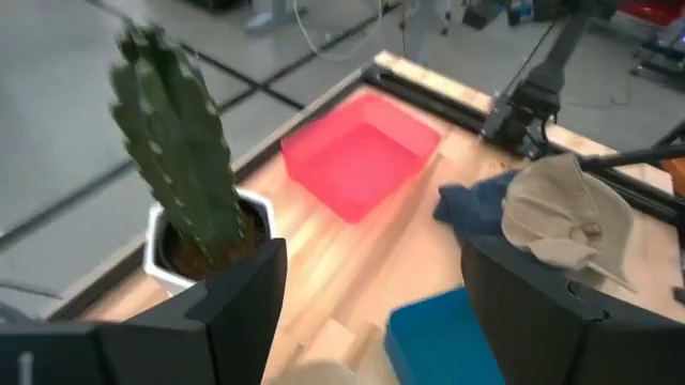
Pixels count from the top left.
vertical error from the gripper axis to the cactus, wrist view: up: 1.5cm
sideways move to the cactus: left: 11.5cm
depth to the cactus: 21.3cm
